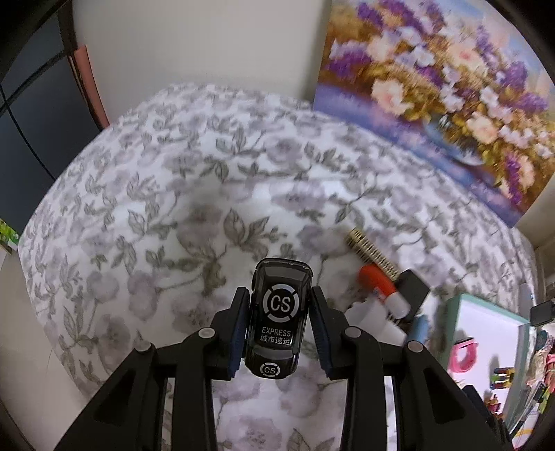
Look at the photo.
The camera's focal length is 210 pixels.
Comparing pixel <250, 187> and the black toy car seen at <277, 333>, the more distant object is pixel <250, 187>.
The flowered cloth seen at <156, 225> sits 26 cm from the camera.
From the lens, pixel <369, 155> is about 34 cm away.
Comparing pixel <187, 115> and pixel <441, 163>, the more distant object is pixel <187, 115>.
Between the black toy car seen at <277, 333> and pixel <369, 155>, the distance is 36 cm.
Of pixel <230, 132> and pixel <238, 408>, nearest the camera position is pixel <238, 408>.
